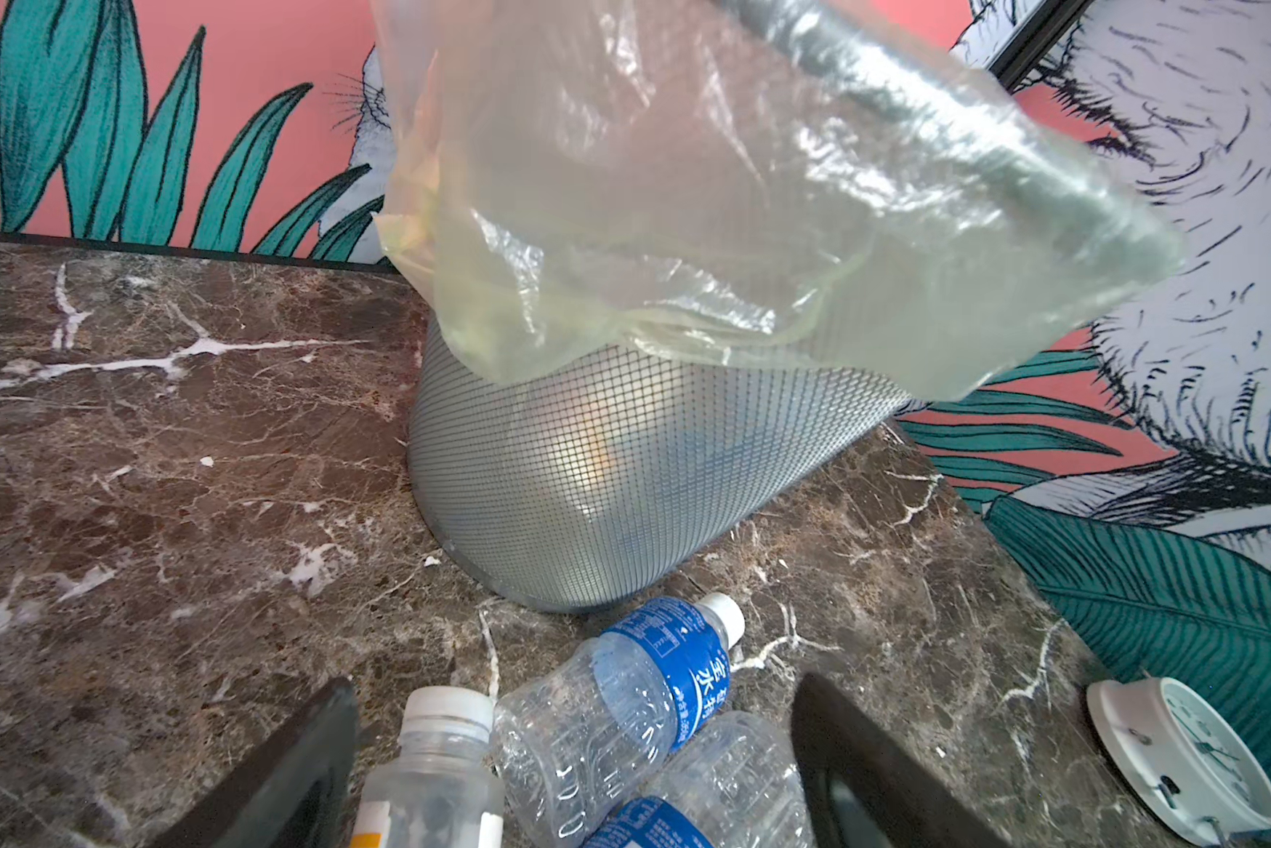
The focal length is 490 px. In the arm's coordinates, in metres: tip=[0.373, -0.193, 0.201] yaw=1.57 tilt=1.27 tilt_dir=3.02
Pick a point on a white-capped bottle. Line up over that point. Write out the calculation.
White-capped bottle: pixel (718, 816)
Where the gripper would land: (431, 818)
Offset right in the image ≈ 0.124 m
Offset up in the image ≈ 0.005 m
Image right, in the arm's axes = (cos(yaw), sin(yaw)) = (cos(1.57), sin(1.57)) = (0.001, 1.000)
Image up, in the arm's axes = (-sin(yaw), cos(yaw)) = (-1.000, 0.001)
Move = offset right * image right + offset up * image up = 0.124 * (0.001, 1.000) + 0.005 * (-1.000, 0.001) = (-0.005, 0.124) m
Goal = tip + move = (0.373, -0.193) + (-0.005, 0.124) = (0.368, -0.069) m
Length of the move = sqrt((-0.005)^2 + 0.124^2) = 0.124 m
Lined up before the move (within 0.02 m)? 0.124 >= 0.02, so no
